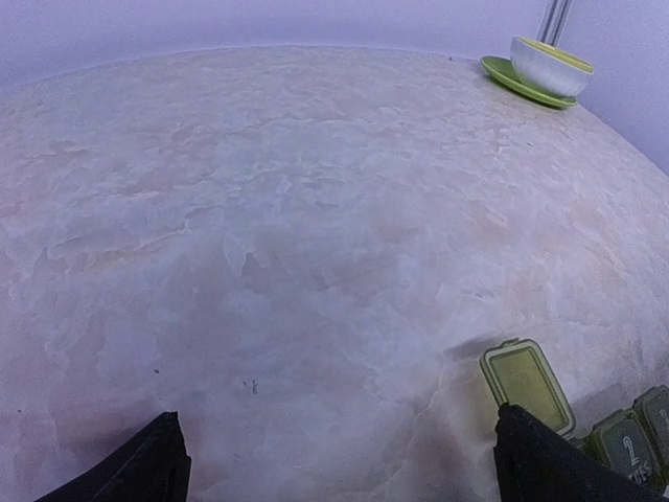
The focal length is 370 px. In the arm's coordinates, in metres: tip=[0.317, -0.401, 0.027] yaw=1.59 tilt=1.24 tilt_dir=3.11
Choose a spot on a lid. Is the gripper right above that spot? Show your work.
Lid: pixel (521, 379)
Where the gripper would land: (330, 452)
Offset right in the image ≈ 0.066 m
Offset up in the image ≈ 0.018 m
Image right, in the arm's axes = (cos(yaw), sin(yaw)) = (cos(1.59), sin(1.59)) = (-0.019, 1.000)
Image up, in the arm's axes = (-sin(yaw), cos(yaw)) = (-1.000, -0.019)
Move = offset right × image right + offset up × image up = 0.066 × (-0.019, 1.000) + 0.018 × (-1.000, -0.019) = (-0.019, 0.066) m
Target = tip + move = (0.317, -0.401) + (-0.019, 0.066) = (0.298, -0.335) m
Length of the move = √((-0.019)² + 0.066²) = 0.069 m
Lined up (within 0.02 m)? 0.069 ≥ 0.02, so no
